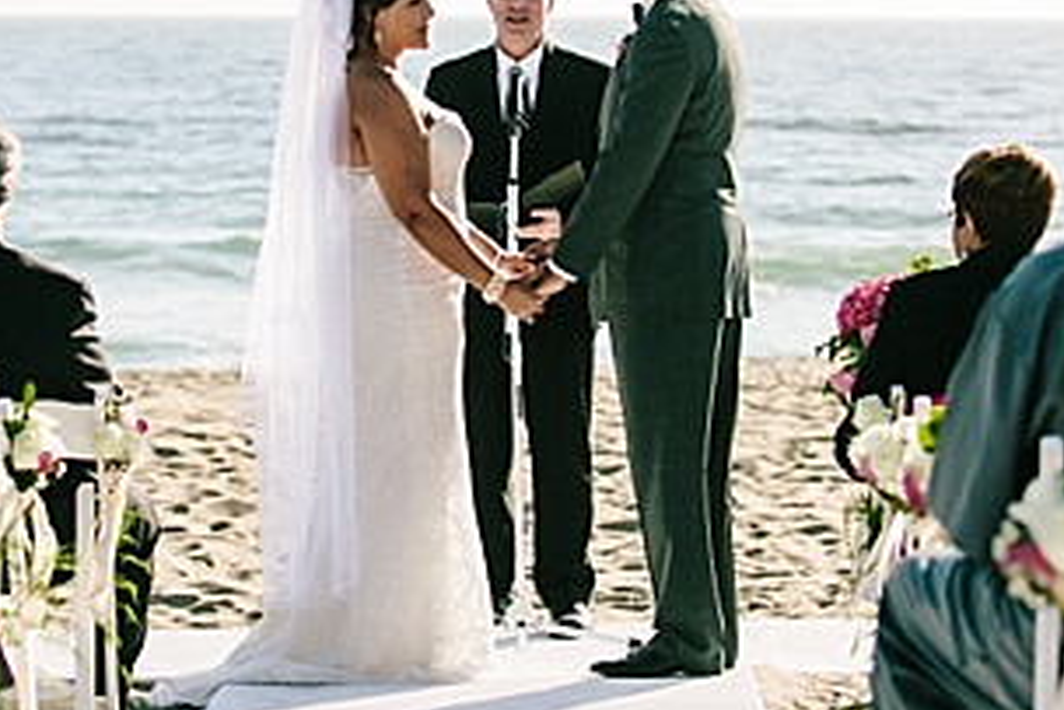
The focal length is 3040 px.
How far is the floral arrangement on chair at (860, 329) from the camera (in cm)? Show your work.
Edges: (921, 254), (829, 392)
Real size ≈ 35.5 cm
Size in the image = √((921 − 829)² + (392 − 254)²) = 166 px
Distance = focal length × real size / size in the image = 3040 × 35.5 / 166 = 650.1 cm
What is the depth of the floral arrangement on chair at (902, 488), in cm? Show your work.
Edges: (881, 399), (872, 605)
Real size ≈ 38.4 cm
Size in the image = √((881 − 872)² + (605 − 399)²) = 206 px
Distance = focal length × real size / size in the image = 3040 × 38.4 / 206 = 566.7 cm
